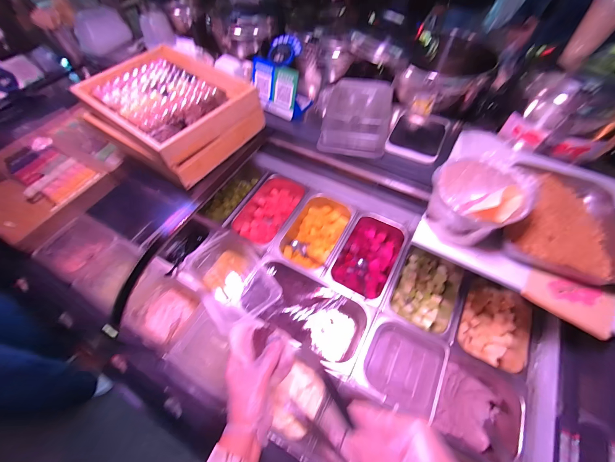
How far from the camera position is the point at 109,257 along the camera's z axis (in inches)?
27.61

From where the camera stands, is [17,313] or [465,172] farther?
[17,313]

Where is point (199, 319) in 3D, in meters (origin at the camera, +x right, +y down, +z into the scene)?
(-0.250, 0.205, 0.604)

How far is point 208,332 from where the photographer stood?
574 mm

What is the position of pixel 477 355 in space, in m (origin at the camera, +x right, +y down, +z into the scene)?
(0.409, 0.299, 0.626)

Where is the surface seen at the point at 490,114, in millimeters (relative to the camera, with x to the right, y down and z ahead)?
(576, -365, 817)

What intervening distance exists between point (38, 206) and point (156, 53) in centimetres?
61.8

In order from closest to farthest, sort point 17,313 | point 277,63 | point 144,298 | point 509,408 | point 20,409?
point 509,408
point 144,298
point 277,63
point 17,313
point 20,409

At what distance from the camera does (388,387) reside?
547 mm

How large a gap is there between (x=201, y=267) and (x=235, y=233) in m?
0.143

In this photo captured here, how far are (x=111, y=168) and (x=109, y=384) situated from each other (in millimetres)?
973

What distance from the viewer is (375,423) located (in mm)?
239

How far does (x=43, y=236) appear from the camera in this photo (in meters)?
0.707

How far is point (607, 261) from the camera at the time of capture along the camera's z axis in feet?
1.580

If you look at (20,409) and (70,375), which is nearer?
(20,409)

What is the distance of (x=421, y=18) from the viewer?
6.454ft

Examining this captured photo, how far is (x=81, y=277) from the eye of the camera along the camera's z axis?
2.201 ft

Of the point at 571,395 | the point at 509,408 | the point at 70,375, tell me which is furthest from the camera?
the point at 70,375

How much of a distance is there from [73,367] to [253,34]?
1458 mm

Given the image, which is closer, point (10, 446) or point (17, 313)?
point (17, 313)

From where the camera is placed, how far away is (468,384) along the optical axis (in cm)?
60.1

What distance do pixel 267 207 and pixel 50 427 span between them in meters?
1.203

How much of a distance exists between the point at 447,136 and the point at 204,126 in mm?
624
